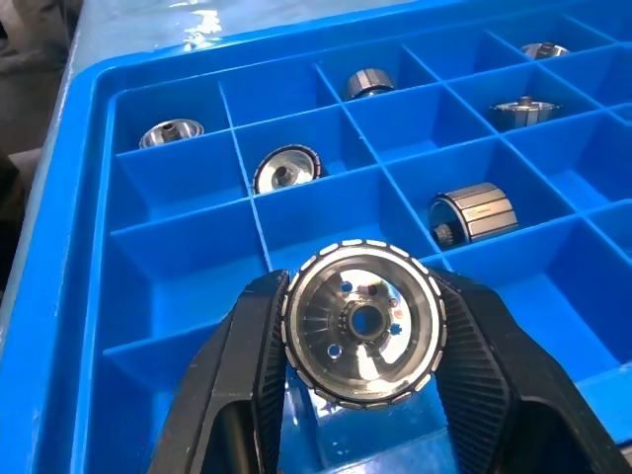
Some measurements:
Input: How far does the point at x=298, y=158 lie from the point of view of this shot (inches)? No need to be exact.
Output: 7 in.
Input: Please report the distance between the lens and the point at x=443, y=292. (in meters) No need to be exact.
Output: 0.09 m.
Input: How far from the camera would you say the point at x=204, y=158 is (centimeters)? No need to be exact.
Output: 18 cm.
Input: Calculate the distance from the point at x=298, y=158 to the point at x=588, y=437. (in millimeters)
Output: 142 mm.
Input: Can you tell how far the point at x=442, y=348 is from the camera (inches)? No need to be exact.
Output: 3 in.
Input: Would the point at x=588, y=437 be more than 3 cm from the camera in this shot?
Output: Yes.
